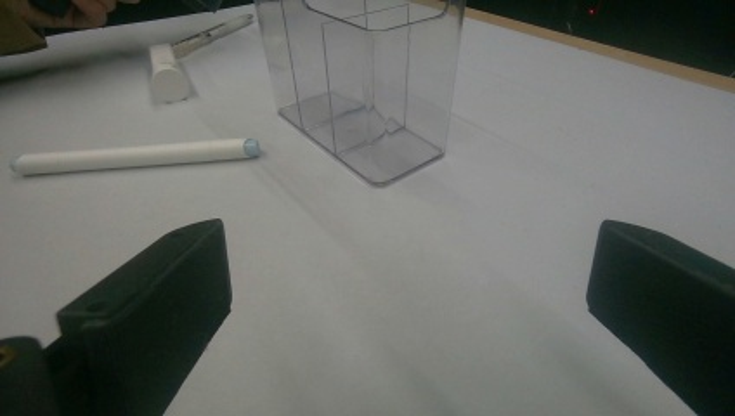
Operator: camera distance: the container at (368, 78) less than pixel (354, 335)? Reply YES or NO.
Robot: NO.
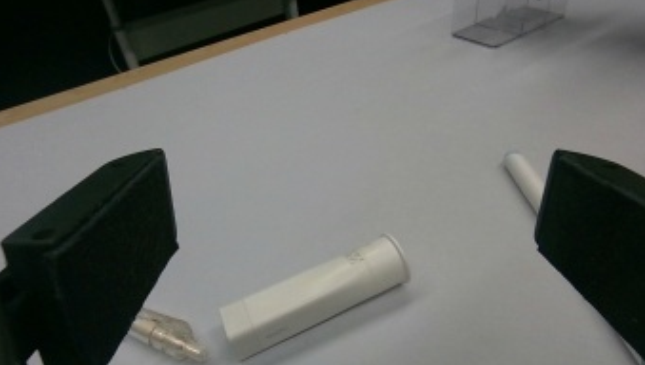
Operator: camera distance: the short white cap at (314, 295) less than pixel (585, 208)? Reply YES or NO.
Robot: NO.
